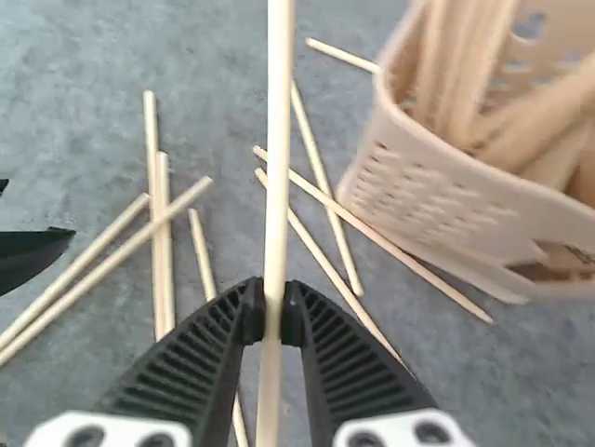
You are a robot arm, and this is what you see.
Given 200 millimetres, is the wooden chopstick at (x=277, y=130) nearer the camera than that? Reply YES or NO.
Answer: YES
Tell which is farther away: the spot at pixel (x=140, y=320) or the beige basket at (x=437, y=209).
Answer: spot at pixel (x=140, y=320)
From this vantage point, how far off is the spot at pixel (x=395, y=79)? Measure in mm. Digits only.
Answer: 140
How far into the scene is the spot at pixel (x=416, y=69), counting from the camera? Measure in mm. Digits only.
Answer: 155
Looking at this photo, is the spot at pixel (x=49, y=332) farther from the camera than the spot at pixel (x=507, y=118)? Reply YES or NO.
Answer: YES
